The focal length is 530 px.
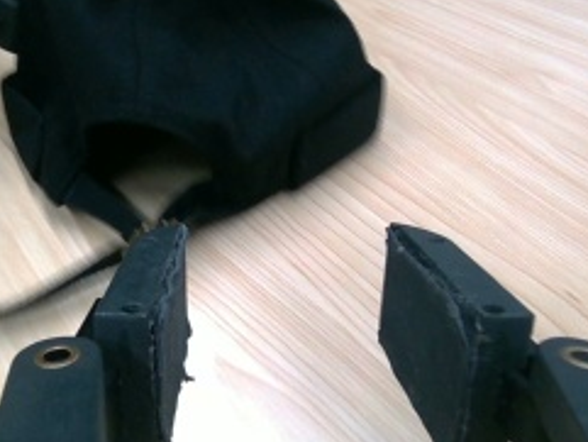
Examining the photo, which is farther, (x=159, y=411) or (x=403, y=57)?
(x=403, y=57)

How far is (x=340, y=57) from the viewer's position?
0.260 meters

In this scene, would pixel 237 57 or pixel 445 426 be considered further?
pixel 237 57

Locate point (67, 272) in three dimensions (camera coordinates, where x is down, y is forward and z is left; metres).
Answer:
(0.023, 0.225, 0.101)

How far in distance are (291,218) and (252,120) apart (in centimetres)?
5.1

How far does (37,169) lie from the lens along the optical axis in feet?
0.836

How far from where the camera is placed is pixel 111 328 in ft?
0.230

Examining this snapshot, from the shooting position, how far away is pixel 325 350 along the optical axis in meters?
0.205

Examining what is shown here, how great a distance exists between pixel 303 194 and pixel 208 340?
0.318ft

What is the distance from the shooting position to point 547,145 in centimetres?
31.0

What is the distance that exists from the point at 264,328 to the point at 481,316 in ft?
0.473

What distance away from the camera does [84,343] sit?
68mm

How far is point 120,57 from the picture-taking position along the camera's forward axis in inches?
8.62

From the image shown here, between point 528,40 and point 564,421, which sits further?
point 528,40

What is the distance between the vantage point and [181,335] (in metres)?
0.092

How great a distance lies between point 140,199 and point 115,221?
3.3cm

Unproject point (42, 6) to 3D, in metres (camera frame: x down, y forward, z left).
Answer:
(-0.098, 0.232, 0.115)
